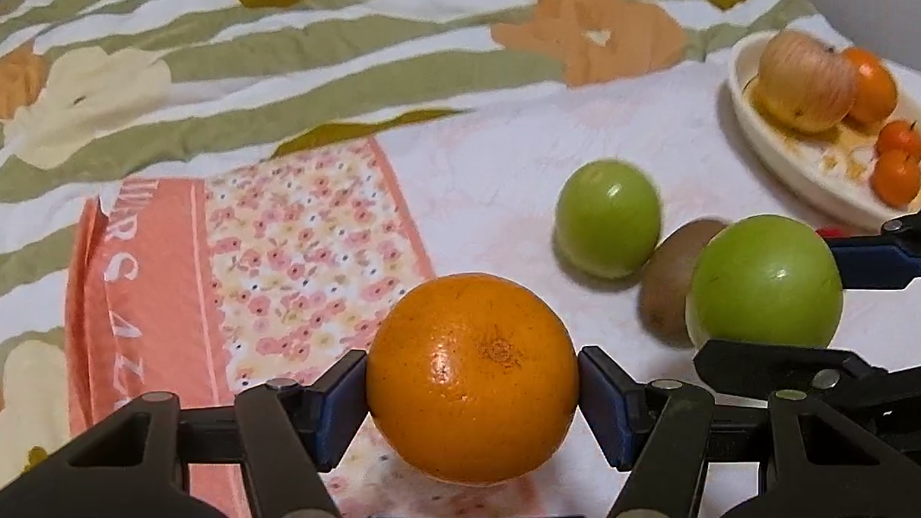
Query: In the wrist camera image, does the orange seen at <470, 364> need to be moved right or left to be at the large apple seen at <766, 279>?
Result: Right
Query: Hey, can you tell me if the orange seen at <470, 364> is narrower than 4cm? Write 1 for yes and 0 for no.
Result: 0
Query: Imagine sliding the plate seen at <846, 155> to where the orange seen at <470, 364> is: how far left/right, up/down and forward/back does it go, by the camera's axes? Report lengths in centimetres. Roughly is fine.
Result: Left: 26cm, down: 9cm, back: 20cm
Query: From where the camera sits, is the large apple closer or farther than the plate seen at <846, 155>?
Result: Closer
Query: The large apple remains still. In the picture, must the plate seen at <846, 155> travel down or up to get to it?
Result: Down
